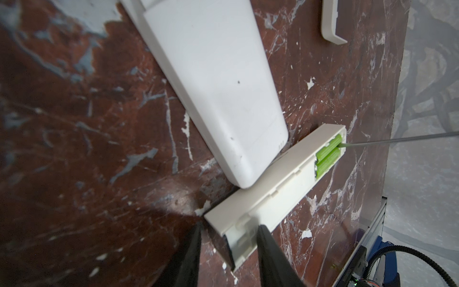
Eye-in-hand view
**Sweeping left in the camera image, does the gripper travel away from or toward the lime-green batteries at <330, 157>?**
Away from

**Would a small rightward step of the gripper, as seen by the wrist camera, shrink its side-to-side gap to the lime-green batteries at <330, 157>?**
Yes

